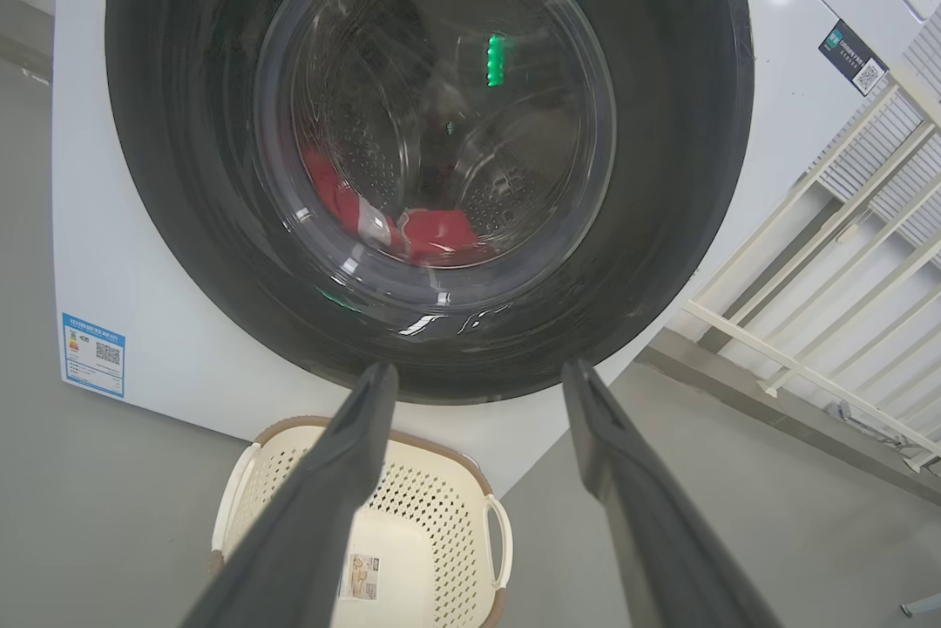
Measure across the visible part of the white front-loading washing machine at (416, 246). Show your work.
Real size ≈ 68.6 cm
Edges: (54, 246), (736, 246)
Apparent size = 736 - 54 = 682 px
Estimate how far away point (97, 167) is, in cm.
36.3
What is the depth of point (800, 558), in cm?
108.5
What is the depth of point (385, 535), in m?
0.596
